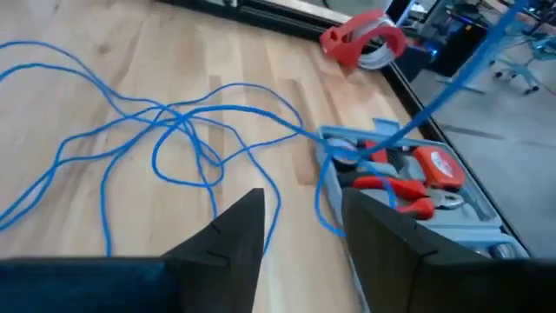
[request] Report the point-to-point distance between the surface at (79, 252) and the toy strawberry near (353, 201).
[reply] There isn't a toy strawberry in this view.
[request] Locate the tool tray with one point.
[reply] (435, 187)
